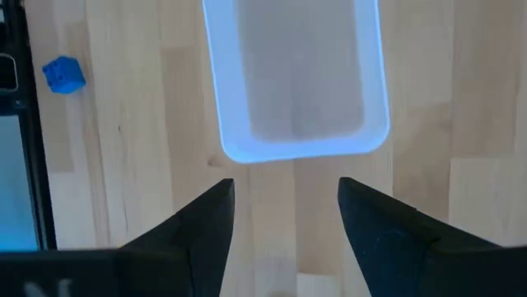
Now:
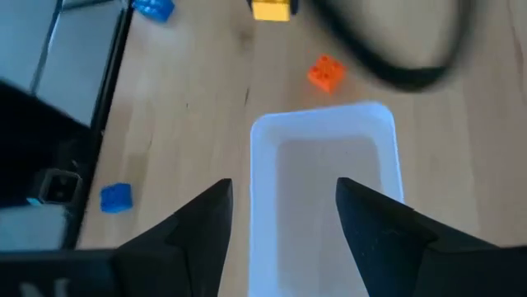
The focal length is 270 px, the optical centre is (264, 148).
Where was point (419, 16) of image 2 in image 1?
out of view
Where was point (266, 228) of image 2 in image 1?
[232, 74]
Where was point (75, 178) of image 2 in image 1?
[9, 59]
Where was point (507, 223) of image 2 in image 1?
[481, 31]
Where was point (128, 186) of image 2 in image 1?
[75, 61]
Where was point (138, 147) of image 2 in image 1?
[72, 13]
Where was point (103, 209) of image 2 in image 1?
[53, 90]
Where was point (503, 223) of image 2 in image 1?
[477, 31]
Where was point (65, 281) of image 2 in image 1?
on the gripper
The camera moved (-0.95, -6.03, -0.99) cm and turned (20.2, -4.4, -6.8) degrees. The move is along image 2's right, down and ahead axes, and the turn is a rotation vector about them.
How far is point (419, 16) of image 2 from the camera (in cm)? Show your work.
Match in image 1: out of view, so can't triangulate
Depth ≈ 30.6 cm
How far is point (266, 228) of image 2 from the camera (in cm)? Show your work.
Match in image 1: (232, 74)
Lens distortion: small
With the camera's turn undone = (232, 74) rotated by (-20.2, 4.4, 6.8) degrees = (257, 169)
Shift in y = 169 - 228 = -59 px
Pixels from centre = 169 - 148 = 21 px
Depth = (focal length · move down - pixels from centre · move ahead) / shift = (270 · (-6.03) - 21 · (-0.99)) / (-59) = (-1628.1 - (-20.79)) / (-59) = -1607.31 / (-59) = 27.2 cm
